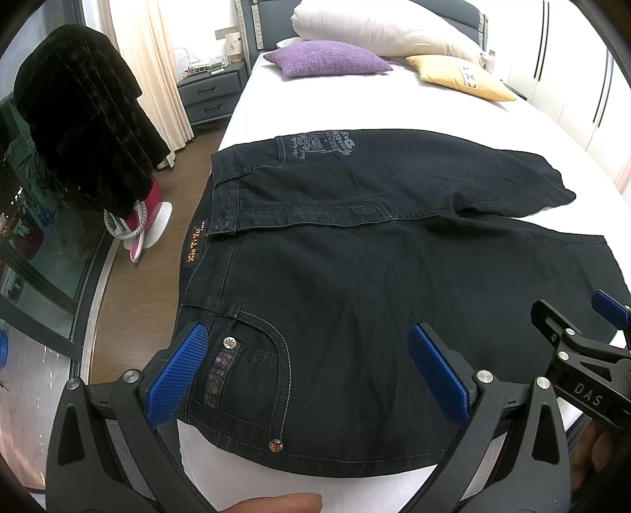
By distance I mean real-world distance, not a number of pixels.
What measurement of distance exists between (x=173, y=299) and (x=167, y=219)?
0.50m

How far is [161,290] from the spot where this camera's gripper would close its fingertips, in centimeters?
107.6

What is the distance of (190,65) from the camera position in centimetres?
129.2

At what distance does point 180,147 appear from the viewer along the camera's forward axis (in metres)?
1.51

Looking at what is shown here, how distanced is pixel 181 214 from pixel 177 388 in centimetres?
132.7

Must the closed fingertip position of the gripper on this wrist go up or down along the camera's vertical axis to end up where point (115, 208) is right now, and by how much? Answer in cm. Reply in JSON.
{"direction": "up", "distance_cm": 22.3}

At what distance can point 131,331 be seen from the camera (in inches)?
33.81

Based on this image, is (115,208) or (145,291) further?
(145,291)

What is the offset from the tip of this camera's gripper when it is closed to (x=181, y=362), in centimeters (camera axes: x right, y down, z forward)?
(-5.1, 0.7, -4.8)

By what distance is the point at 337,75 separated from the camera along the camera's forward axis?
0.73 m

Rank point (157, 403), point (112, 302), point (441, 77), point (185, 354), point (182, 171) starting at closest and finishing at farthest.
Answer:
point (157, 403) < point (185, 354) < point (441, 77) < point (112, 302) < point (182, 171)

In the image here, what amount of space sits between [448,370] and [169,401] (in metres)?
0.10

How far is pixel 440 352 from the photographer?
7.9cm

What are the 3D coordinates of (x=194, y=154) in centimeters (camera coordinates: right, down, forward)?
(-82.5, -74.3, 150.7)

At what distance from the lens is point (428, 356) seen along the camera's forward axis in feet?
0.28

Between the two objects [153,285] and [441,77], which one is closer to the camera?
[441,77]

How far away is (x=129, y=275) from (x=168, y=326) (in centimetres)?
41.8

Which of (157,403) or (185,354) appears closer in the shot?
(157,403)

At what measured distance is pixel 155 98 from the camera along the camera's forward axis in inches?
43.84

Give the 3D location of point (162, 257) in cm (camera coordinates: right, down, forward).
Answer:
(-72.5, -0.4, 105.7)

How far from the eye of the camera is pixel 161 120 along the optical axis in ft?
4.09

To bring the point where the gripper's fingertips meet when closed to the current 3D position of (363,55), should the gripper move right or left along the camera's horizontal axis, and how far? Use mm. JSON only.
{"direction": "right", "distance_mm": 210}

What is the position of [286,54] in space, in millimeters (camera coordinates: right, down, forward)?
(-90, -826, 731)

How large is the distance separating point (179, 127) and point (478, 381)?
77.41 inches

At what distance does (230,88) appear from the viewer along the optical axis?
135.9 centimetres

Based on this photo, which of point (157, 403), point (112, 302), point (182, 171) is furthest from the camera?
point (182, 171)

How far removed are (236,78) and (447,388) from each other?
187.1 cm
